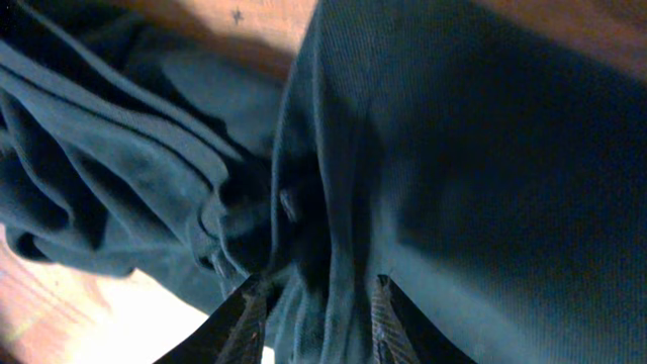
the black cloth at (x=455, y=155) gripper-relative location: Right by 2.0 inches; up by 1.1 inches; forward by 1.8 inches
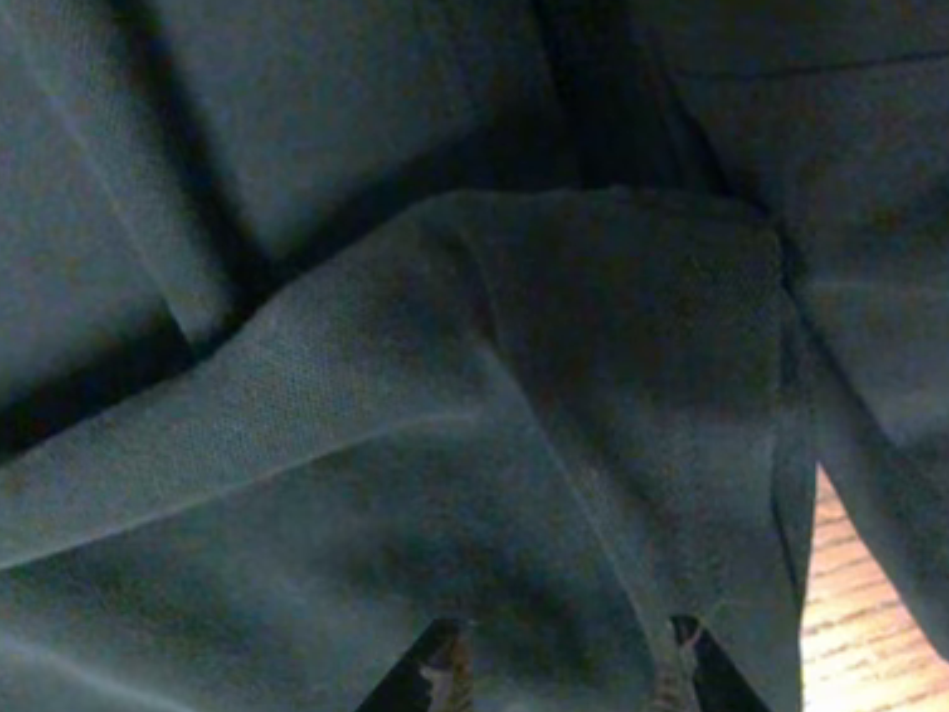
the black cloth at (x=240, y=398) gripper-relative location: Left by 2.0 inches; up by 0.6 inches; forward by 1.7 inches
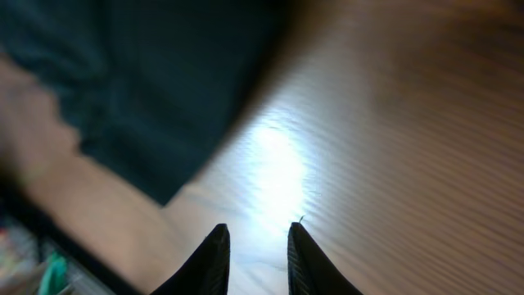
the black fabric at (x=146, y=62) gripper-relative location: Left by 3.3 inches; up by 1.8 inches; forward by 5.0 inches
